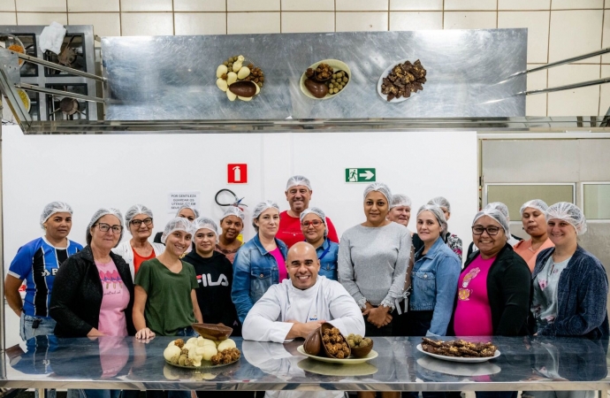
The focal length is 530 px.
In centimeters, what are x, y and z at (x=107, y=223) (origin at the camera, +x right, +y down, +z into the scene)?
(-106, 13, 283)

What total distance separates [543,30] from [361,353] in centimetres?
333

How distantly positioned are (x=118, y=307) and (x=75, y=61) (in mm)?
2105

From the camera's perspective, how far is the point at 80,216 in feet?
12.0

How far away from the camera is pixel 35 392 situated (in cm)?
298

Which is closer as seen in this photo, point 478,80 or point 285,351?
point 285,351

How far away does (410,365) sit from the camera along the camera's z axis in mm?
2029

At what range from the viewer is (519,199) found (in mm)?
4082

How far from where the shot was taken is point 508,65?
3949mm

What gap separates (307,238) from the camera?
3268 millimetres

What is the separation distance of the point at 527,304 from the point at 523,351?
0.43m

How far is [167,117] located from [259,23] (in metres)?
1.04

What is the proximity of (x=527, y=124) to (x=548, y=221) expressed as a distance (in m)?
0.67

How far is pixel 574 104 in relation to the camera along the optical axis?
424 centimetres

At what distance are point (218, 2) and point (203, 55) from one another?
1.74 ft

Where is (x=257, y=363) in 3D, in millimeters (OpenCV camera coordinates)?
(-187, 650, 2080)

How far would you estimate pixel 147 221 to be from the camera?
3344 mm

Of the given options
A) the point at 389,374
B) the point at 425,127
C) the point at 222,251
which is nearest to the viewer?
the point at 389,374

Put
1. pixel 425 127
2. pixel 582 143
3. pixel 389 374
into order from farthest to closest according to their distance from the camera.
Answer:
pixel 582 143 > pixel 425 127 > pixel 389 374

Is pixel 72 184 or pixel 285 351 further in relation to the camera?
pixel 72 184

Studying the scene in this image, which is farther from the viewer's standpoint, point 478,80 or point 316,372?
point 478,80

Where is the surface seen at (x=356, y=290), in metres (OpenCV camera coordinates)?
(0.30, 0.54, 3.08)

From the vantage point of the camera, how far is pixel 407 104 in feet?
13.1
